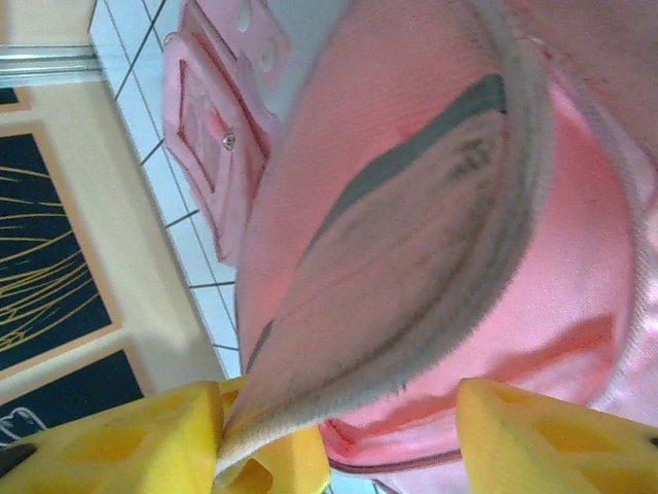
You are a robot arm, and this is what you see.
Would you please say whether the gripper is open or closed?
It is open.
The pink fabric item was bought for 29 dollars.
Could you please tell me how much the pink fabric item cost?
The pink fabric item cost 29 dollars.
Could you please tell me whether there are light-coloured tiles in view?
Yes, there are light-coloured tiles in view.
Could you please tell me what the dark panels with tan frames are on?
The dark panels with tan frames are on the beige wall.
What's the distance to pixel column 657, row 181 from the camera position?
~4.4 inches
